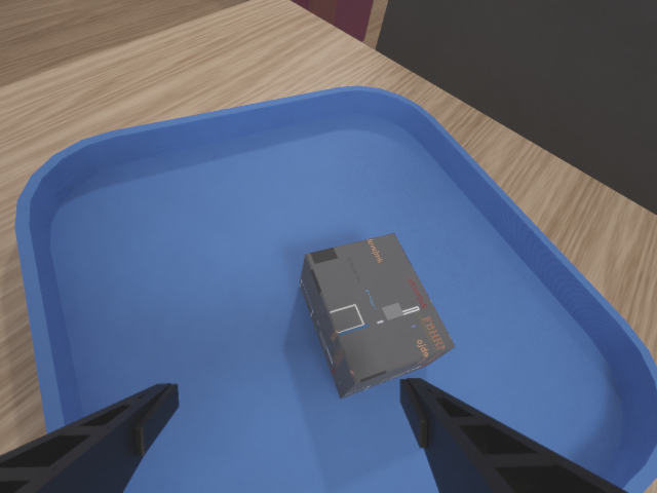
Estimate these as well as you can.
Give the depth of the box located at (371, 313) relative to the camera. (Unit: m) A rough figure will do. 0.16 m.
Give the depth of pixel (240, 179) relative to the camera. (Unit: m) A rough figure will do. 0.23 m.
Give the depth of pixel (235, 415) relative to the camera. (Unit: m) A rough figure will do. 0.16 m.
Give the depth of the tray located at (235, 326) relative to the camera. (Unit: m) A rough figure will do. 0.18 m.
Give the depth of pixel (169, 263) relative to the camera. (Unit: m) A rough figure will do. 0.19 m.
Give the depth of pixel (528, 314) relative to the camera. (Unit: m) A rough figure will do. 0.21 m.
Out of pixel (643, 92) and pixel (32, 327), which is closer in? Pixel (32, 327).
